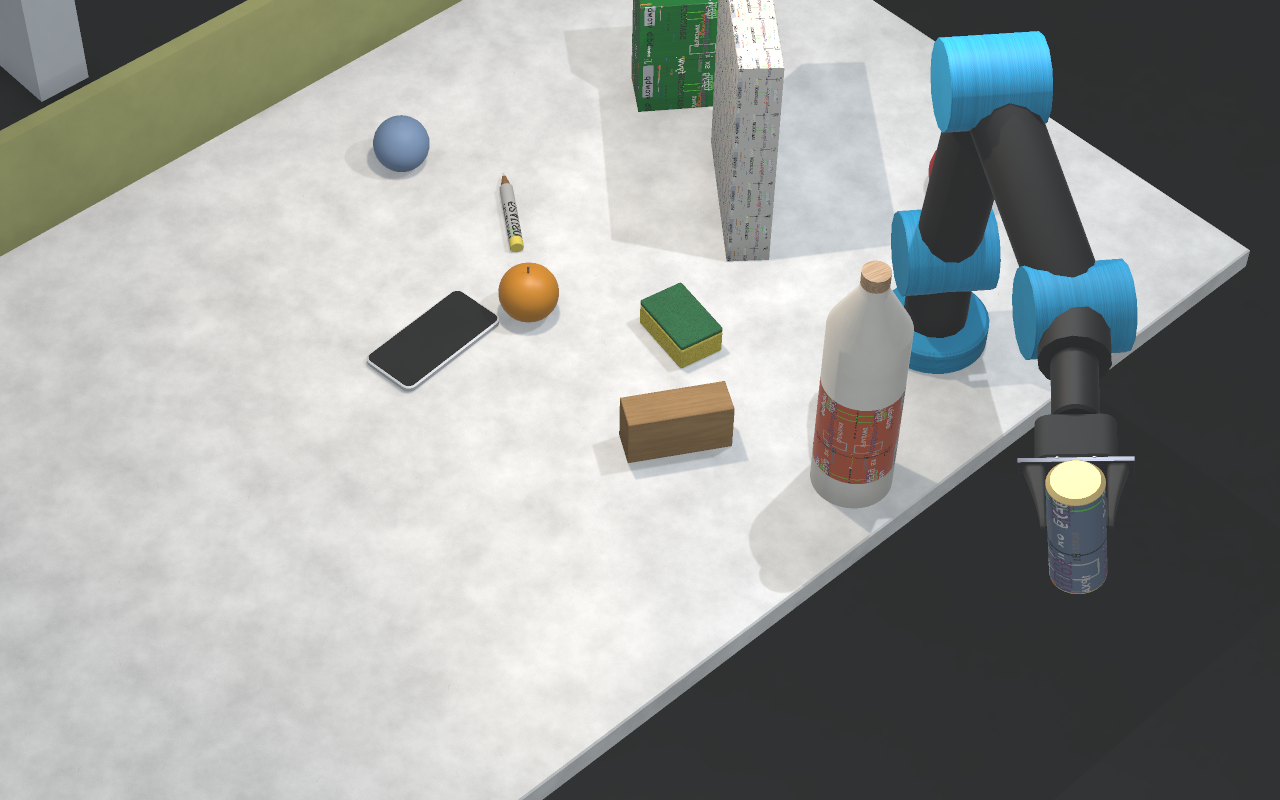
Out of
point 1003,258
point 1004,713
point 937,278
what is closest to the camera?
point 937,278

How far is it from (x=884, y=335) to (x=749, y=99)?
374 mm

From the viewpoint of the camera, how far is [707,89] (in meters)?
3.10

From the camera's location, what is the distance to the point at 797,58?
3.19m

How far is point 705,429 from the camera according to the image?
8.951 ft

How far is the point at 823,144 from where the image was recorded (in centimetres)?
308.4

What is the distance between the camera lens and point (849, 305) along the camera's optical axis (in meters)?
2.53

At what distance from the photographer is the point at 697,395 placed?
2725 millimetres

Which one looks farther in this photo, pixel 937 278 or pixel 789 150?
pixel 789 150

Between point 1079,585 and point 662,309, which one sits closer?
point 1079,585

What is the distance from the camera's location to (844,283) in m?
2.93

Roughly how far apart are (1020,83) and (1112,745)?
117.3 cm

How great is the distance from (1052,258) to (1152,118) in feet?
5.78

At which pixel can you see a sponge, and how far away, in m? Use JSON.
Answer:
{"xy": [681, 325], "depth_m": 2.828}

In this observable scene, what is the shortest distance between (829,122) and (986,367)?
430 mm

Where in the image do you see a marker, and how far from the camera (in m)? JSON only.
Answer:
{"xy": [511, 215], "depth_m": 2.968}

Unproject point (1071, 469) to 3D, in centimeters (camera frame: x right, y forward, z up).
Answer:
(38.4, 227.9, -6.2)

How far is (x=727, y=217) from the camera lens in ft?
9.56

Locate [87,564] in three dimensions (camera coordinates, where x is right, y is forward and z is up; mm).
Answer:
(-569, 2636, -169)
